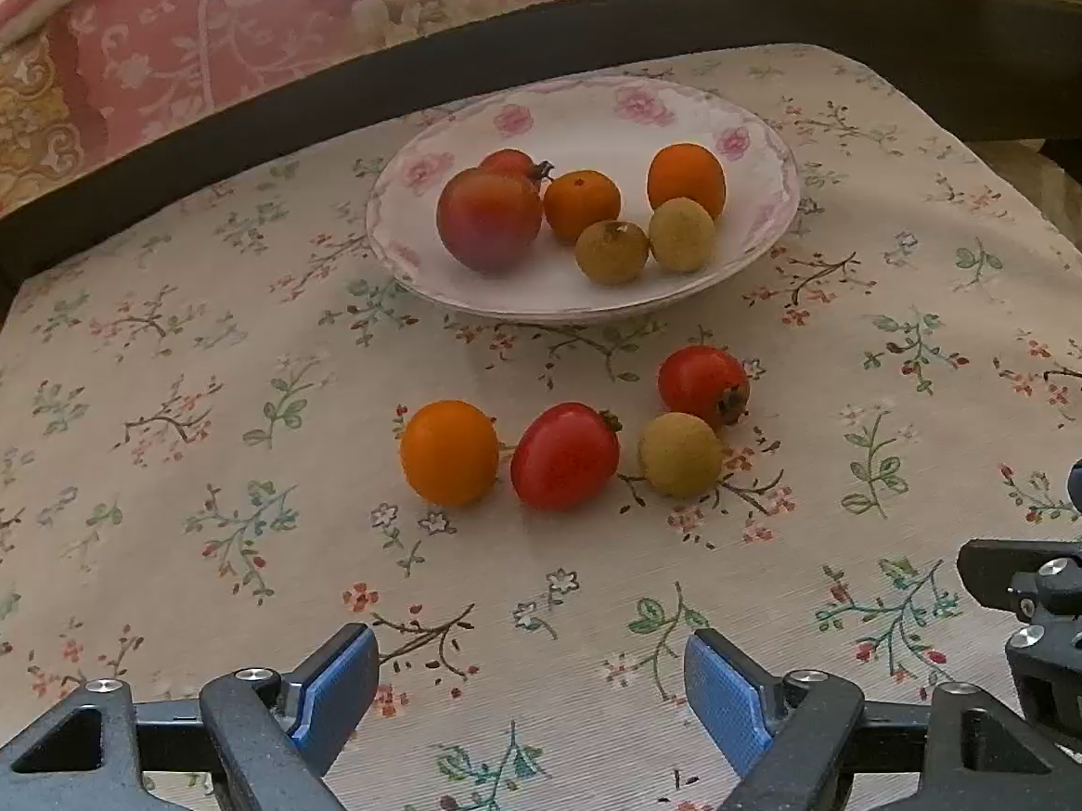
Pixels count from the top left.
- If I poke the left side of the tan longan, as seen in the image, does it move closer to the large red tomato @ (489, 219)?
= no
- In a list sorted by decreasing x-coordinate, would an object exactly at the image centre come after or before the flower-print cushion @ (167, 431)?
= before
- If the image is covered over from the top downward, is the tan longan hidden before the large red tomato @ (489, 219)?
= no
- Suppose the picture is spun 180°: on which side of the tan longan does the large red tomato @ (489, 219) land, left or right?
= right
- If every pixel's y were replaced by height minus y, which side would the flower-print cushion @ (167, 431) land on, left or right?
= left
